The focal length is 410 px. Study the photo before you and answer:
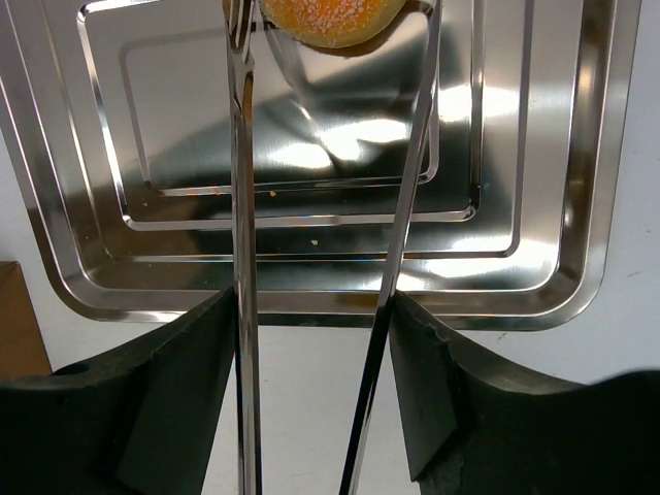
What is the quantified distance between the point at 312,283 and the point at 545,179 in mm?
143

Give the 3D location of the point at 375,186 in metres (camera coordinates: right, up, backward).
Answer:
(0.026, 0.038, -0.229)

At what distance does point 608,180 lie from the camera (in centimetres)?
20.1

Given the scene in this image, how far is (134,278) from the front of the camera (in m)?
0.281

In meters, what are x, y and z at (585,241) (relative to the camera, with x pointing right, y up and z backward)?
(0.135, 0.006, -0.212)

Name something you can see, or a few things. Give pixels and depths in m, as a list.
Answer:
- silver tray [536,299]: 0.227 m

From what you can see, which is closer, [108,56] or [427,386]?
[427,386]

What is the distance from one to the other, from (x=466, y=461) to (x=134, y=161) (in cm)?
25.3

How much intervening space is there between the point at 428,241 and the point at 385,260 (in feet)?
0.090

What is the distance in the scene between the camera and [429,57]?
20.3cm

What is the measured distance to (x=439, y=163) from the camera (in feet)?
0.718

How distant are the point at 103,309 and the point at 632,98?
342 mm

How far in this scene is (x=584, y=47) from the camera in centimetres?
18.9

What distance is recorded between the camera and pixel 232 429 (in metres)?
0.308

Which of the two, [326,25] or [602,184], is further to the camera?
[602,184]

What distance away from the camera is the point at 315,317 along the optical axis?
0.842 ft

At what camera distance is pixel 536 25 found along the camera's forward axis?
7.49 inches

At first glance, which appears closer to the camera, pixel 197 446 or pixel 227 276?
pixel 197 446
